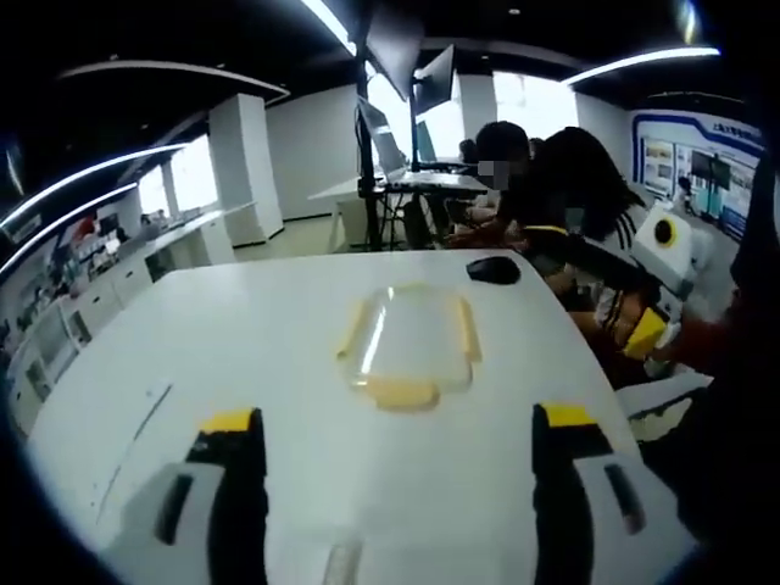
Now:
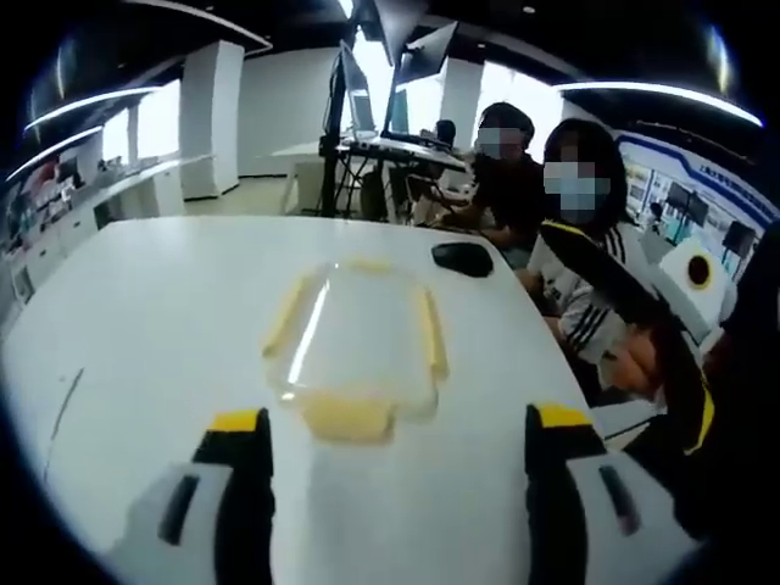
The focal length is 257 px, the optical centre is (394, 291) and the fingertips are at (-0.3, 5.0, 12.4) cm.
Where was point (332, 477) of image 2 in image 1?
[390, 435]
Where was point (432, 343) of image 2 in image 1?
[466, 336]
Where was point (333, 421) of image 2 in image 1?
[392, 396]
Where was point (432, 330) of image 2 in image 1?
[466, 327]
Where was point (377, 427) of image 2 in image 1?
[424, 399]
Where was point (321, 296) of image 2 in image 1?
[381, 314]
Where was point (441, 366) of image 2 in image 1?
[475, 352]
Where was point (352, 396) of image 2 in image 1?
[407, 378]
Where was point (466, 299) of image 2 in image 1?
[498, 303]
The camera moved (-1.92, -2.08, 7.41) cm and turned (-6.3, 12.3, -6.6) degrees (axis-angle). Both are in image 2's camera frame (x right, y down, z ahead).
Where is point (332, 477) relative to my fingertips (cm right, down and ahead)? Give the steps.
Match in image 1: (390, 435)
Lens distortion: too large to triangulate
Depth by eye ≈ 13.2 cm
Right of the camera ≈ -4.1 cm
Down from the camera ≈ 12.2 cm
From the fingertips = (right, down, depth) - fingertips = (-4.1, 12.2, 13.2) - (-0.3, 5.0, 12.4) = (-3.8, 7.2, 0.8) cm
Between the fingers? no
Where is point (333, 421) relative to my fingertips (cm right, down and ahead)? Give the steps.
Match in image 1: (392, 396)
Lens distortion: too large to triangulate
Depth by eye ≈ 16.1 cm
Right of the camera ≈ -4.3 cm
Down from the camera ≈ 9.2 cm
From the fingertips = (right, down, depth) - fingertips = (-4.3, 9.2, 16.1) - (-0.3, 5.0, 12.4) = (-4.0, 4.2, 3.7) cm
Between the fingers? no
